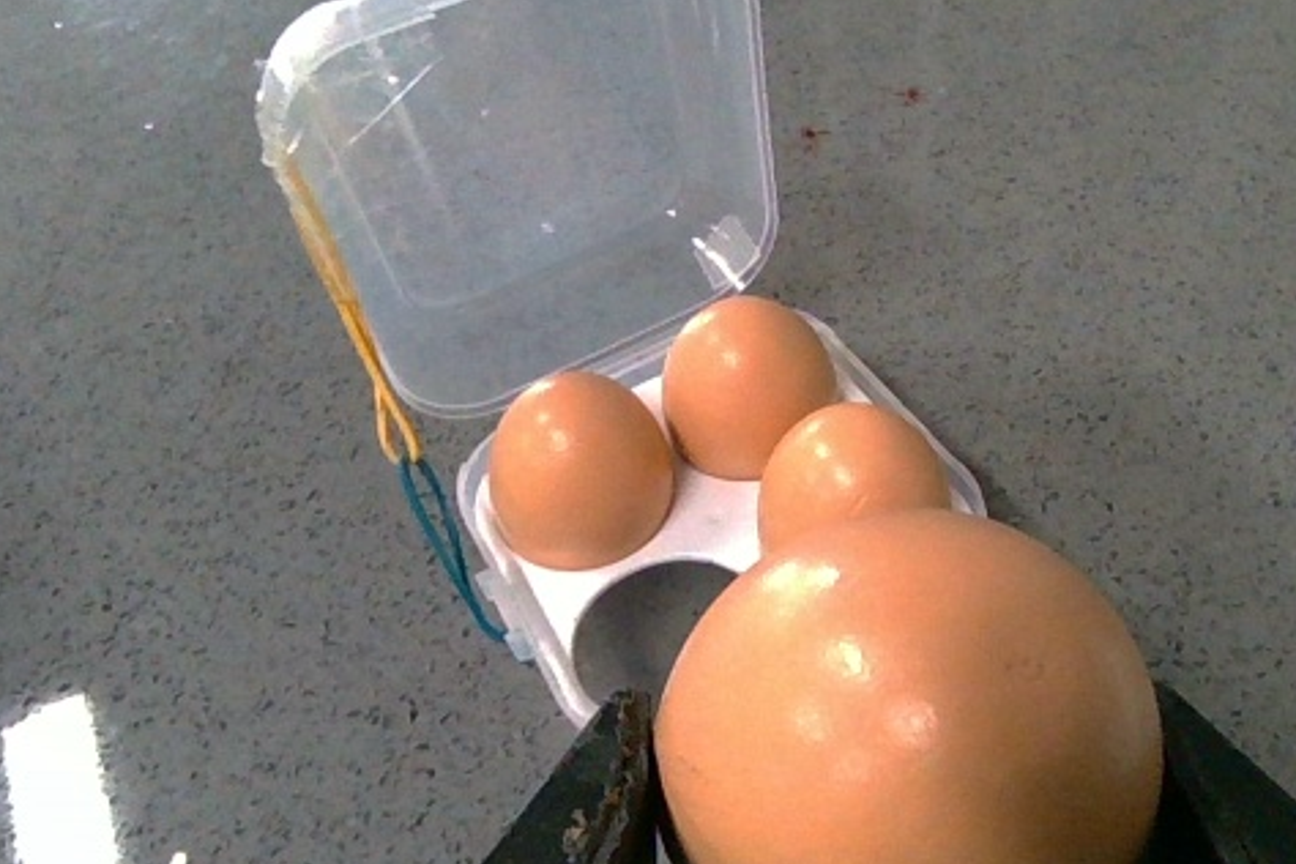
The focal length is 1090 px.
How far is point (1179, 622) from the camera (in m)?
0.250
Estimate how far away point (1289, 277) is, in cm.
32.3
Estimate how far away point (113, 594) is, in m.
0.288
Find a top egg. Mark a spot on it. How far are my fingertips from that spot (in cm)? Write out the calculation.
Where the fingertips would meet: pixel (863, 722), depth ≈ 10.0 cm
Top egg: pixel (747, 367), depth ≈ 24.0 cm
Ahead = object depth - fingertip depth = 24.0 - 10.0 = 14.0 cm
Right of the fingertips ≈ -1.5 cm
Down from the fingertips ≈ -4.7 cm
Distance = √(ahead² + right² + down²) = √(14.0² + (-1.5)² + (-4.7)²) = 14.8 cm
